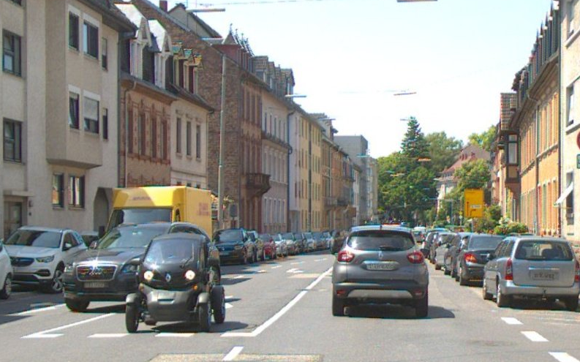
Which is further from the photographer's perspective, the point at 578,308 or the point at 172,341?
the point at 578,308

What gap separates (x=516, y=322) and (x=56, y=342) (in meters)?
7.79

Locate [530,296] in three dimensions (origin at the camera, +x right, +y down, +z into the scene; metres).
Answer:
(5.03, 2.29, 24.32)

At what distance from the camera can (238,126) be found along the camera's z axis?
80.3 m

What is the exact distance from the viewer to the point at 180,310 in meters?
17.7

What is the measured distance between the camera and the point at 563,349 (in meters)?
15.3

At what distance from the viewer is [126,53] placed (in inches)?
2108

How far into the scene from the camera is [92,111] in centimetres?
4657

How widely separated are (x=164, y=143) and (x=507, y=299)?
38068 mm

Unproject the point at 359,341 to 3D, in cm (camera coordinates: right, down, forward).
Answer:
(96, 212, 1625)

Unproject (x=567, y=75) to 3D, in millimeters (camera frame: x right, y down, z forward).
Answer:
(10178, -3698, 42839)

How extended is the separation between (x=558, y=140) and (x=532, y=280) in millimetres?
23838

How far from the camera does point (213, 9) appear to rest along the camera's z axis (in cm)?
3975

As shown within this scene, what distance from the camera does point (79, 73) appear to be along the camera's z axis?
4476 centimetres

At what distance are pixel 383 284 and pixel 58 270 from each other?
1297 cm

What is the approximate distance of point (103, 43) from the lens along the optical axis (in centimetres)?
4769

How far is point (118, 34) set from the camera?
170 feet

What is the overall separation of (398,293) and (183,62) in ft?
151

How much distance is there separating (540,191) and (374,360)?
4203 cm
